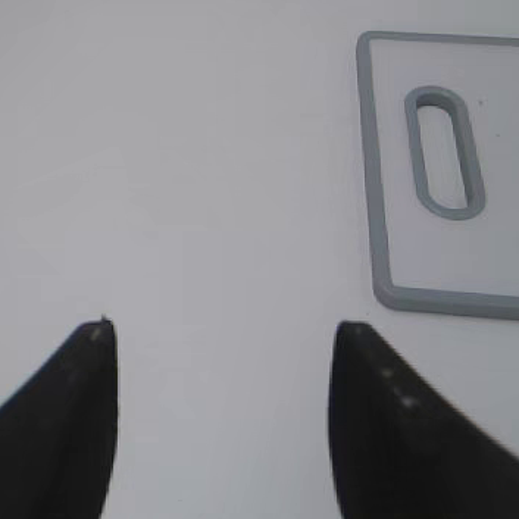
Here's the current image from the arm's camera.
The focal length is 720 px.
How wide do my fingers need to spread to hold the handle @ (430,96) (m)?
roughly 0.040 m
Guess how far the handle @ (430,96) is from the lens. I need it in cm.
Roughly 48.6 cm.
